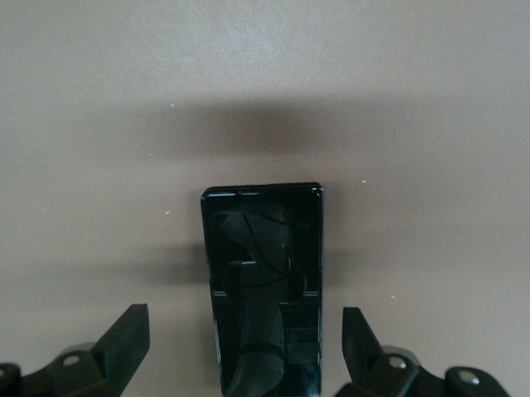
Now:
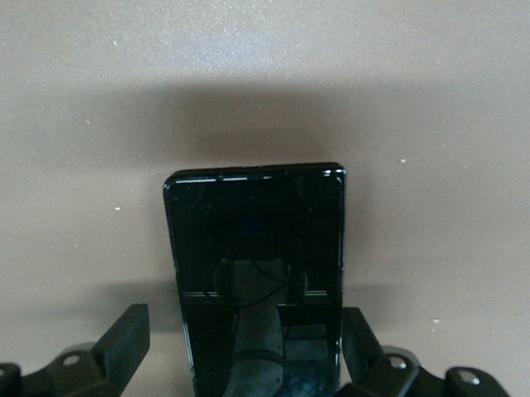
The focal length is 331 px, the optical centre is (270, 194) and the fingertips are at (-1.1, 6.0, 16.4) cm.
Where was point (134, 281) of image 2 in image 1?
[170, 243]
